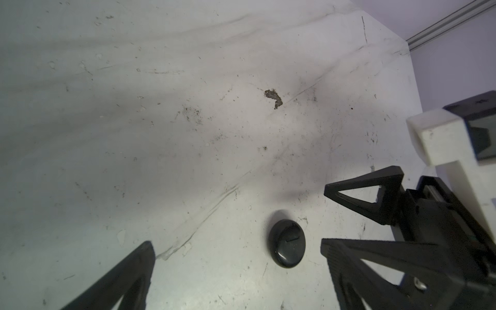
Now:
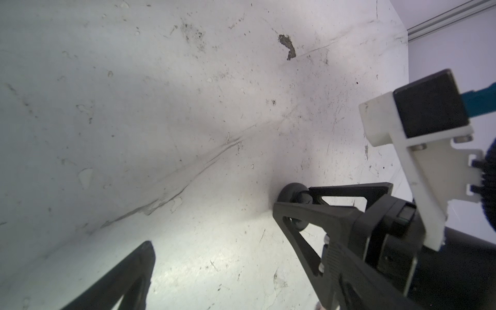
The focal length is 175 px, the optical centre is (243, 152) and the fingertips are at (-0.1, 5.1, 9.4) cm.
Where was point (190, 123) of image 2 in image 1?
[194, 181]
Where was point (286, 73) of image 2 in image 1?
[274, 120]
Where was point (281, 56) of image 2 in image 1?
[268, 108]
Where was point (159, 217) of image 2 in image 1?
[173, 261]
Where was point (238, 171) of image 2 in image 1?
[237, 213]
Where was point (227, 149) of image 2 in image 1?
[226, 197]
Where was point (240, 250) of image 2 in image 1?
[245, 284]
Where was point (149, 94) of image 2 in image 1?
[162, 167]
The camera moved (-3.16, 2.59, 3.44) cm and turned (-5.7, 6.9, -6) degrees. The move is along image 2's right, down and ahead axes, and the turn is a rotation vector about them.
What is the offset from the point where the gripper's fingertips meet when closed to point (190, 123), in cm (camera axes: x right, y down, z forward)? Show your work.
Match in image 1: (194, 181)
Lens distortion: small, but non-square pixels can throw off triangulation
Depth by eye ≈ 14.0 cm
Right of the camera = (x - centre x) * depth / focal length = (190 - 243) * 14.0 / 175 = -4.2 cm
Down from the camera = (y - centre y) * depth / focal length = (123 - 152) * 14.0 / 175 = -2.3 cm
From the fingertips = (right, down, depth) - fingertips = (-4.2, -2.3, 14.0) - (-0.1, 5.1, 9.4) = (-4.1, -7.4, 4.6) cm
Between the fingers? no
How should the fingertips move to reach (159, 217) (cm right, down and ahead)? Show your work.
Match in image 1: (173, 261)
Lens distortion: small, but non-square pixels can throw off triangulation
Depth by eye ≈ 12.4 cm
Right of the camera ≈ -6.0 cm
Down from the camera ≈ 4.3 cm
From the fingertips = (right, down, depth) - fingertips = (-6.0, 4.3, 12.4) - (-0.1, 5.1, 9.4) = (-5.9, -0.8, 3.0) cm
Between the fingers? no
